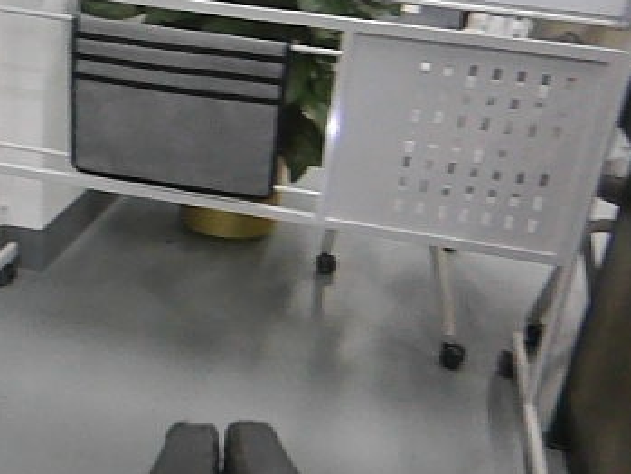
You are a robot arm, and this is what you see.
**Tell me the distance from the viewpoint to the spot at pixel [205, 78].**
1.63 metres

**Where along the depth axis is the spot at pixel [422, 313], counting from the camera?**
2.33 metres

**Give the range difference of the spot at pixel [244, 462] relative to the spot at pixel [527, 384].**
-1.80 metres

